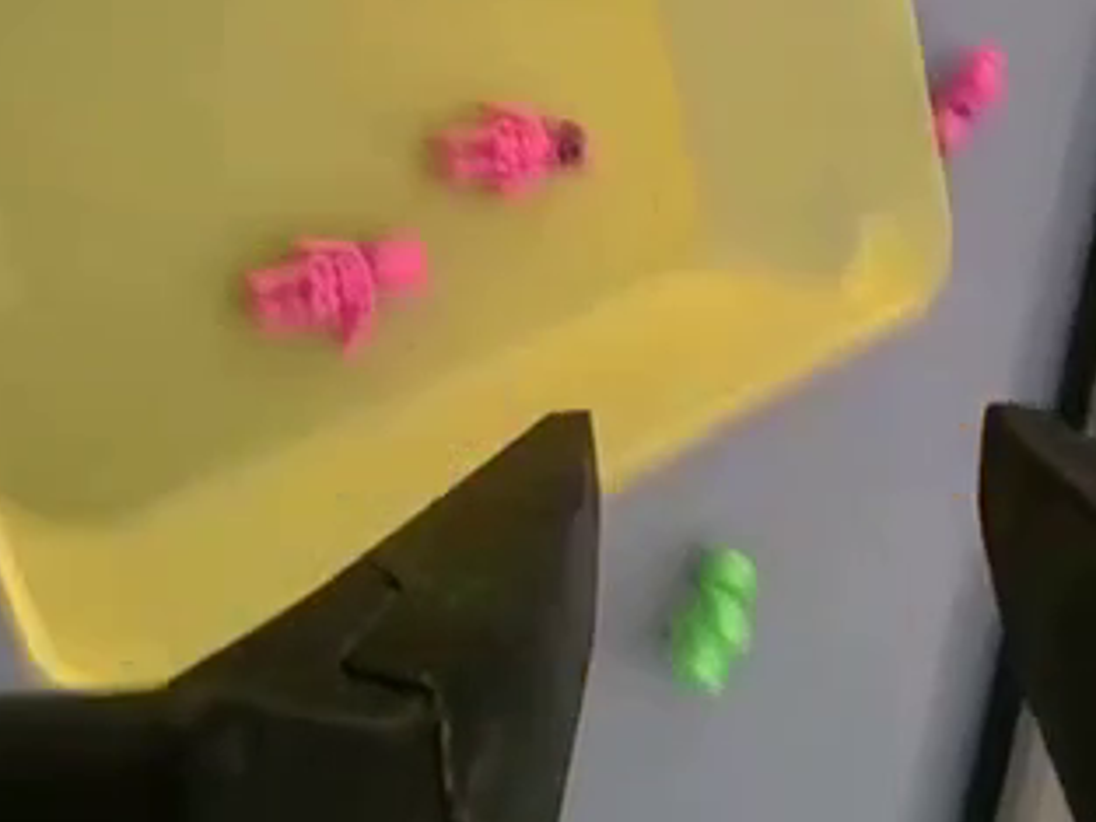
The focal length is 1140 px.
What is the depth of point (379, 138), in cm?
22.6
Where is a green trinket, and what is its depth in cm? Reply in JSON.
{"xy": [716, 617], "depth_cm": 28.0}
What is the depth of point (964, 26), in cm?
36.0
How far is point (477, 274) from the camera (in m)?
0.24
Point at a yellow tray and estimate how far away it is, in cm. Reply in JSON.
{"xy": [78, 40], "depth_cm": 18.9}
